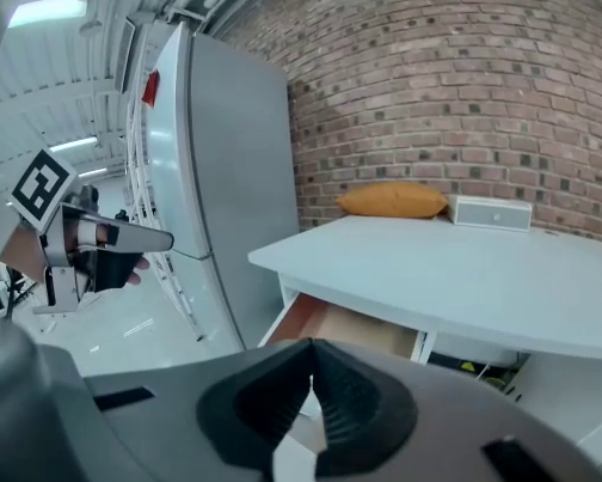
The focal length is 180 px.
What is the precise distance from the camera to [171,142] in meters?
0.474

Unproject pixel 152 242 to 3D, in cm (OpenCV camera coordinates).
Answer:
(-17.6, 0.0, 18.3)

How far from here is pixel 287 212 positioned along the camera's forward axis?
0.901 m

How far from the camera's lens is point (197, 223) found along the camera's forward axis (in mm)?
547

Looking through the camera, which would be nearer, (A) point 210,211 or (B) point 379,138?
(A) point 210,211

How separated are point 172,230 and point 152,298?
172.8 centimetres

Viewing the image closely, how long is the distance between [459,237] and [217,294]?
0.773 m

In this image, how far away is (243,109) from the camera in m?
0.612

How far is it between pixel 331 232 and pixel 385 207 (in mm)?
238

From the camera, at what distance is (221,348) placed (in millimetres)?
853

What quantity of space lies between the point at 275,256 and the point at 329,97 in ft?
2.686

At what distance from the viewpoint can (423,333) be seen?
237 mm

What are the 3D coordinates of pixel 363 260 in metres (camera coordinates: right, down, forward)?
(0.109, 0.033, 0.303)

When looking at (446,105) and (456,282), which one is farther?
(446,105)

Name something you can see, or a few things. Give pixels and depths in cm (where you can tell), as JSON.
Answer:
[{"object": "orange cushion", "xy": [395, 200], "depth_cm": 53.6}, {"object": "grey refrigerator", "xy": [231, 183], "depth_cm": 63.0}, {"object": "brick wall", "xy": [468, 87]}, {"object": "white box", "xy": [492, 214]}]

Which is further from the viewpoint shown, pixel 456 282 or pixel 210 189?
pixel 210 189

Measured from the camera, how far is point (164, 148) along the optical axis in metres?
0.523

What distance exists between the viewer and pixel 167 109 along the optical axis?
447 mm
